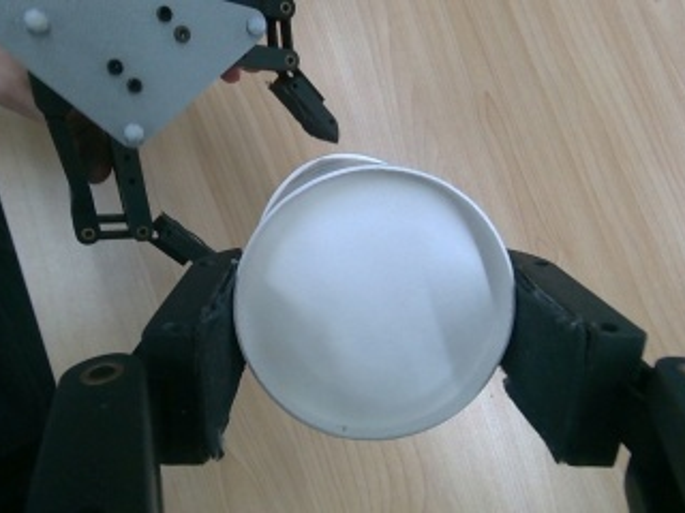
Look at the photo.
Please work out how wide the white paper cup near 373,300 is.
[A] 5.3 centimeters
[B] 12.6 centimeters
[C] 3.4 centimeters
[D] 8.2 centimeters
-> [A]
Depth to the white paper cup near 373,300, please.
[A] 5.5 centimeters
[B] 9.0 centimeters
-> [B]
